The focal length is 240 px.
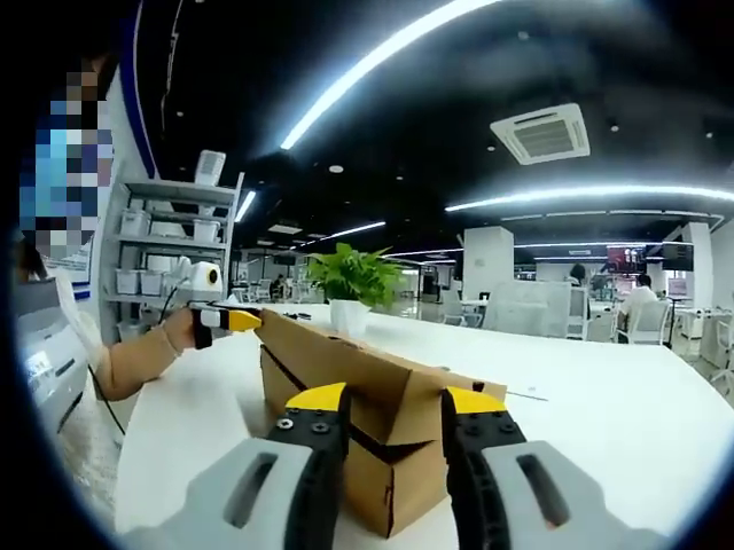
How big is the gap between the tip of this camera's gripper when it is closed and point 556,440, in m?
0.258

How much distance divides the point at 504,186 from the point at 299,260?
4.725 meters

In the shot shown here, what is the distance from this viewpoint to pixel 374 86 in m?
1.684

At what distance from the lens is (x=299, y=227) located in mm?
5295

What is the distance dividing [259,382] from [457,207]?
446.3cm

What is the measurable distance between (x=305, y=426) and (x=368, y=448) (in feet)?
0.252

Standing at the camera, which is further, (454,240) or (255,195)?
(454,240)

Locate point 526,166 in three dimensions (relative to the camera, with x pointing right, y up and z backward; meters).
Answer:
(1.869, 1.506, -2.579)

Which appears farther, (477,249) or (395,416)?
(477,249)

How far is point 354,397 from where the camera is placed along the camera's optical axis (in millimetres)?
121

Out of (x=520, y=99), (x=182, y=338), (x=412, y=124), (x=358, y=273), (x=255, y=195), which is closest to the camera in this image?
(x=182, y=338)

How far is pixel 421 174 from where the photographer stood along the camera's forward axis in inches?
130.12

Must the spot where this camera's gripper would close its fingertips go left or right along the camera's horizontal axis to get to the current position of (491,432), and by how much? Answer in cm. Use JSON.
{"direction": "right", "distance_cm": 2.4}

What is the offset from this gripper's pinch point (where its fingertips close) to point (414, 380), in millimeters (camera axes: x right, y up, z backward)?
(1, 9, 24)

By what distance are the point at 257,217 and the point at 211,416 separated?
227.55 inches

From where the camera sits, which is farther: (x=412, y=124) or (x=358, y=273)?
(x=412, y=124)

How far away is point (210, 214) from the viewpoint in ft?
9.026

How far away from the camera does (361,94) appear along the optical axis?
1.792m

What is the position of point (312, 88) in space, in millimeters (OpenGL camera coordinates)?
(-701, 1800, -1671)

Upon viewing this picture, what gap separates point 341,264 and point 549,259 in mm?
6136

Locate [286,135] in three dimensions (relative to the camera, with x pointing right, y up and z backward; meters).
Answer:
(-1.236, 1.766, -2.400)

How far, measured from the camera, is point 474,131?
85.11 inches

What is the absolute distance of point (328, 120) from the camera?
2.189 m

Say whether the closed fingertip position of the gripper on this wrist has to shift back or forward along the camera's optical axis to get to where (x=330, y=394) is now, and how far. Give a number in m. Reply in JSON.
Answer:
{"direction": "back", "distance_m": 0.031}

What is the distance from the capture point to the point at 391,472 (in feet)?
0.334

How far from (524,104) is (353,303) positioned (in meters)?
2.358

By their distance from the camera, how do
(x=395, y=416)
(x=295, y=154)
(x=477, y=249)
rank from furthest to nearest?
(x=477, y=249), (x=295, y=154), (x=395, y=416)
